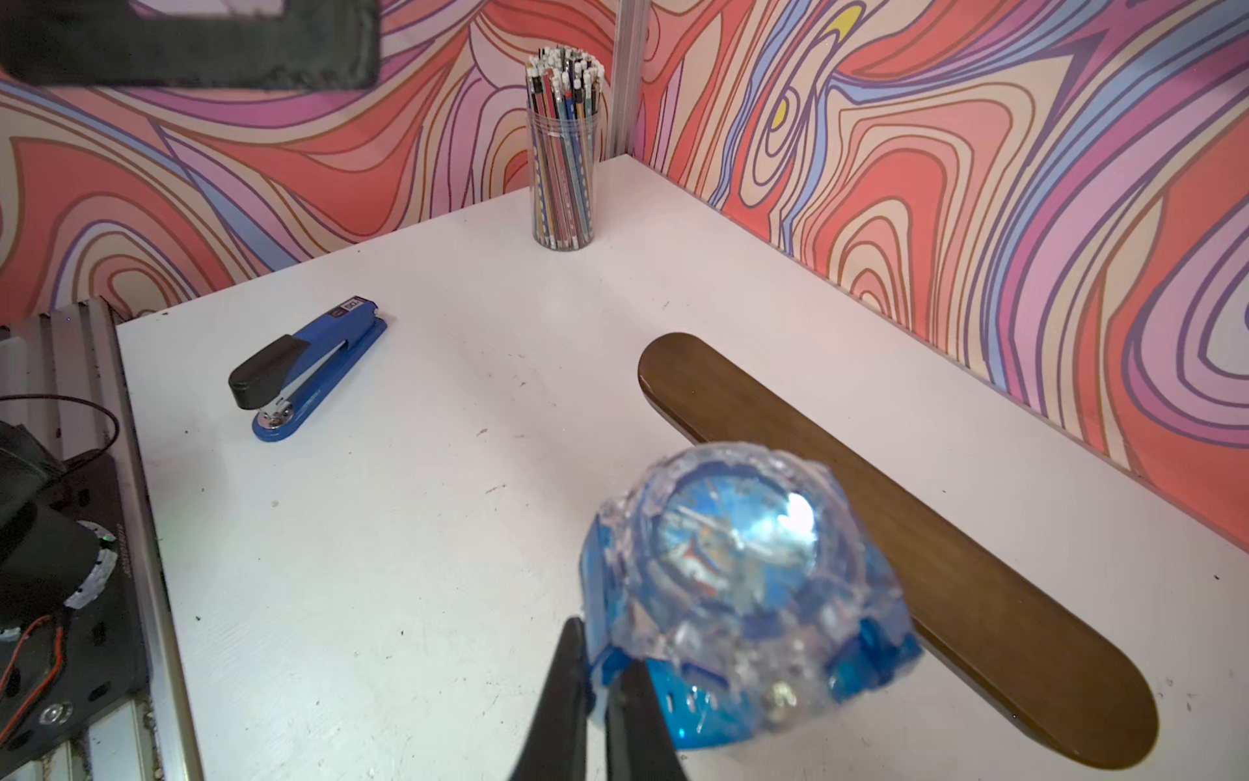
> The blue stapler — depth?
369 millimetres
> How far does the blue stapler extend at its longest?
141 millimetres
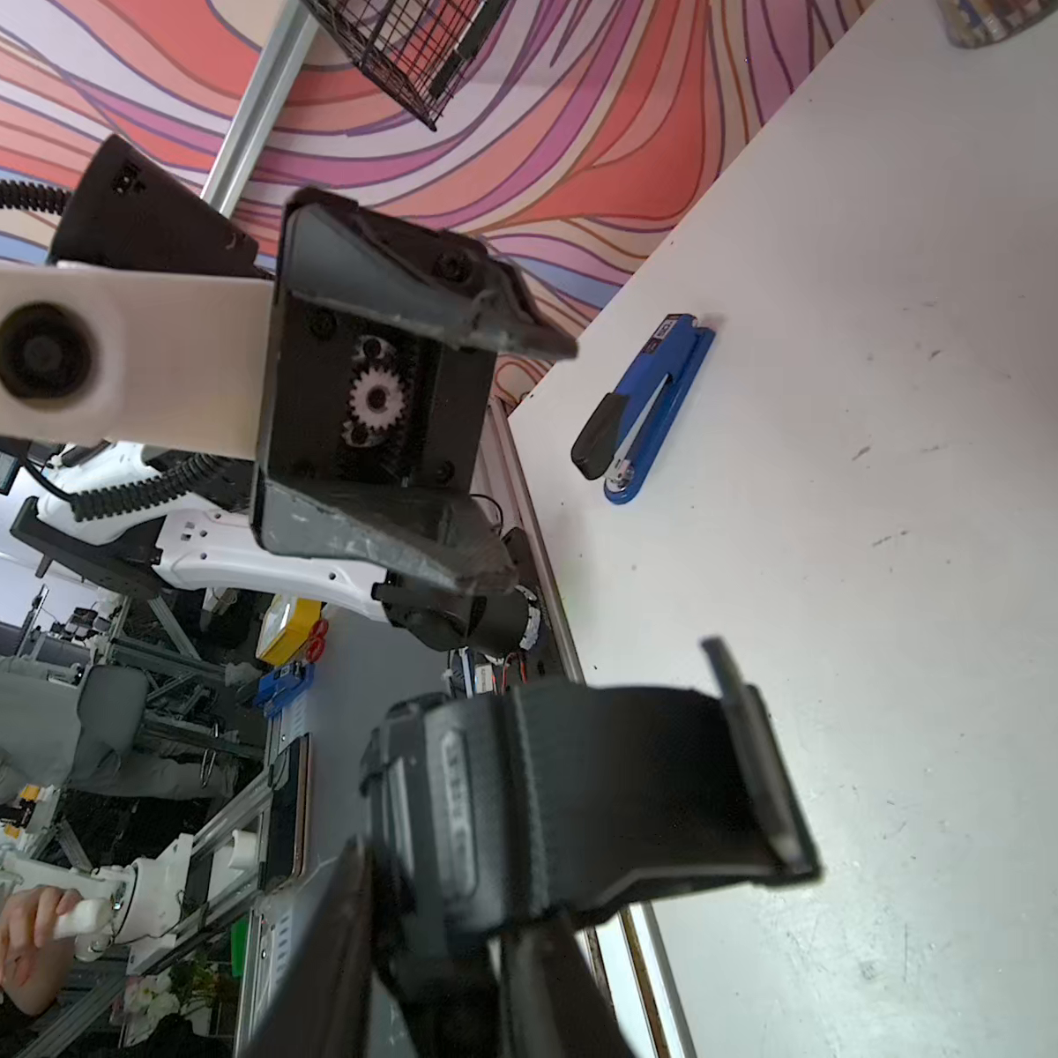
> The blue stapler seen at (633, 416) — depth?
486 millimetres
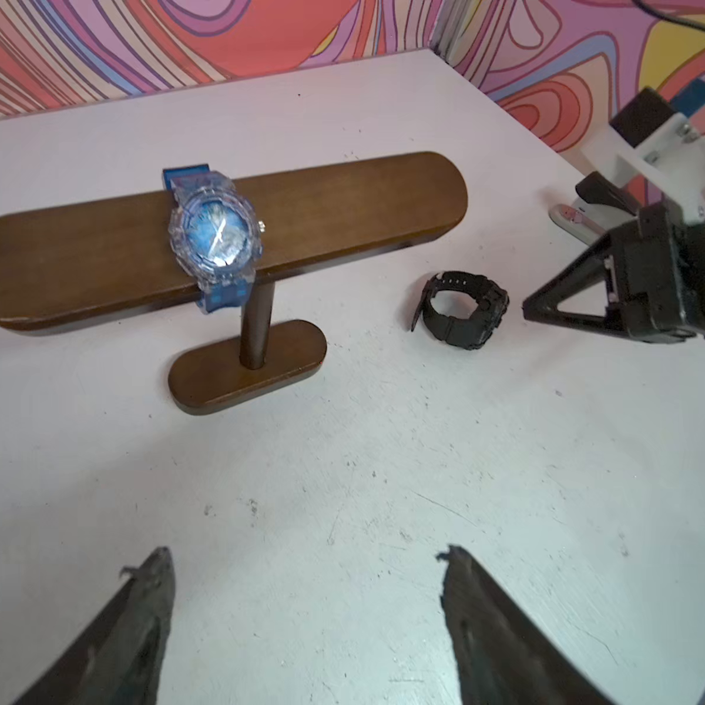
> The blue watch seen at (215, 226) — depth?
164 millimetres
